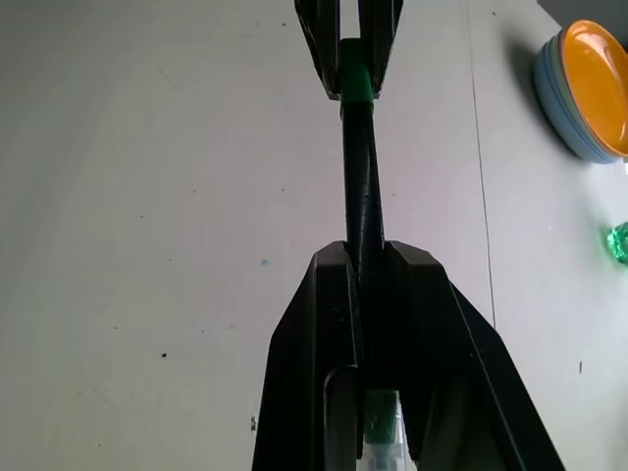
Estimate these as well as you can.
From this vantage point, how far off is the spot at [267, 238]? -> 22.0 centimeters
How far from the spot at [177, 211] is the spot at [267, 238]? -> 5.1 centimeters
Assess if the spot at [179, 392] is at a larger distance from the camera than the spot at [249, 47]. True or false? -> false
